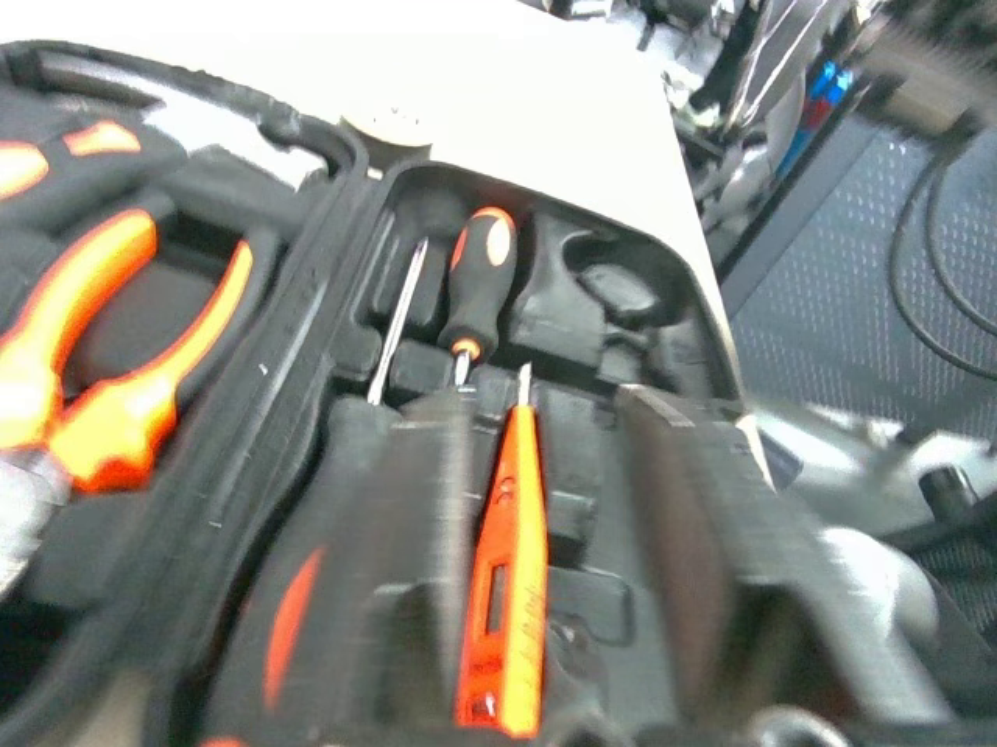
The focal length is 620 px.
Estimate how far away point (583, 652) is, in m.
0.141
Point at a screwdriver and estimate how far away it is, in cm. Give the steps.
Position in the image: (483, 263)
Opposite edges: (449, 291), (504, 303)
Size in the image = √((504 − 449)² + (303 − 291)²) = 56 px
Physical size ≈ 2.0 cm
Depth = focal length × physical size ÷ size in the image = 620 × 2.0 ÷ 56 = 22.1 cm
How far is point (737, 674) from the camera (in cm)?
7.3
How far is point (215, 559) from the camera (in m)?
0.121
